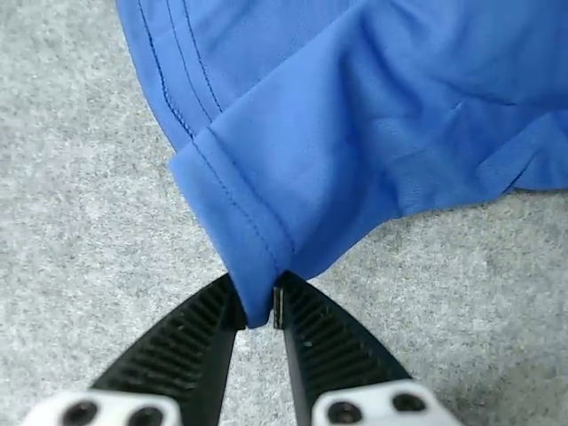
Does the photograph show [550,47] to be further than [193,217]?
No

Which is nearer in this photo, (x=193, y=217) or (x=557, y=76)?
(x=557, y=76)

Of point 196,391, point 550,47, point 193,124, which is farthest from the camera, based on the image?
point 193,124

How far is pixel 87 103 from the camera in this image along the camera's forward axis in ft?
0.582

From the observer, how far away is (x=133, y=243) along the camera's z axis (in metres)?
0.187

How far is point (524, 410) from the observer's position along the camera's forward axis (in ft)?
0.562

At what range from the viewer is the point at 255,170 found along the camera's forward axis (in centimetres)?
13.3

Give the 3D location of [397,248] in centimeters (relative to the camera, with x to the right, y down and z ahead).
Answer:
(5.1, 1.7, 16.8)

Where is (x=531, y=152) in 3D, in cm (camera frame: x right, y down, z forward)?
(8.8, -1.9, 14.0)

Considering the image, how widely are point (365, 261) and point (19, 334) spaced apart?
17.6 cm

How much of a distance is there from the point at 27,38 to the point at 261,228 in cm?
13.9

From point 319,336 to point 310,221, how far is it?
4.3cm

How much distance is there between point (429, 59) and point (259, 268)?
9.0cm

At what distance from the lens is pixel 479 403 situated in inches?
6.83

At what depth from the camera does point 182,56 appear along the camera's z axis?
0.155 metres

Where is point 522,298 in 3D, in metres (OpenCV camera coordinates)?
(0.101, 0.037, 0.164)

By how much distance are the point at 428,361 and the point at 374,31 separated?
135 mm

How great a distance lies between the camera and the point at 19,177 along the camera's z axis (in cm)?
18.9

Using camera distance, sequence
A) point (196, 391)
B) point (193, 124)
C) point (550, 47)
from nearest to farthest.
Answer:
point (196, 391), point (550, 47), point (193, 124)

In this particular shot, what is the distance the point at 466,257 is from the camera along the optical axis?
0.541ft

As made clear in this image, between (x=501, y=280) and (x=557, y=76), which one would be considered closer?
(x=557, y=76)

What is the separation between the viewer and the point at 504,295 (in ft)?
0.542

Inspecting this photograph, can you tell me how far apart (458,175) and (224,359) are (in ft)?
0.332
